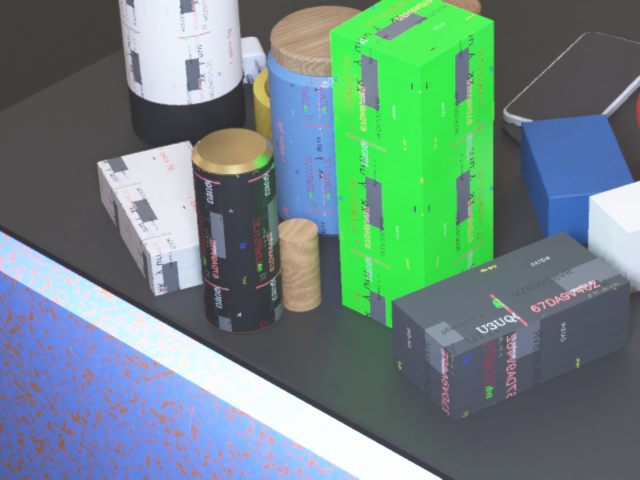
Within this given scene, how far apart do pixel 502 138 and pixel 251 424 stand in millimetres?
827

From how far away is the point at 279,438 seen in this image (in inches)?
35.51

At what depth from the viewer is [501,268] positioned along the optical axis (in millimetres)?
1477

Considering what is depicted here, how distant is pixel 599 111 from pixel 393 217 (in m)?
0.316

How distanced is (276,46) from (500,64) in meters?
0.307

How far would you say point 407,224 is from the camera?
4.775 ft

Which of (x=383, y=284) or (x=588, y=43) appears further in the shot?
(x=588, y=43)

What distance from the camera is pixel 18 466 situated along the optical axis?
107.2 centimetres

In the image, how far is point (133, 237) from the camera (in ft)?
5.184

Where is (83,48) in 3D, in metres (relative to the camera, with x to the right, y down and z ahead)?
(-0.392, -0.318, 3.767)

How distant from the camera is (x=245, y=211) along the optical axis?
4.785 feet

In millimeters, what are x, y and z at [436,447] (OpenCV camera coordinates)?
(72, 129, 1412)

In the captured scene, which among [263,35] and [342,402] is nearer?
[342,402]

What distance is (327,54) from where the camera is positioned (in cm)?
153.0

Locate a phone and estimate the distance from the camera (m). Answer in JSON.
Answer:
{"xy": [581, 81], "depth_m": 1.756}

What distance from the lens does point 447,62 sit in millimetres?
1400

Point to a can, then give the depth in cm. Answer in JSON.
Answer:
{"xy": [238, 230], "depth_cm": 146.6}

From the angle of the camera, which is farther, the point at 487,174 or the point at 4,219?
the point at 4,219

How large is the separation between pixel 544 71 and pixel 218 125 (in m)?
0.263
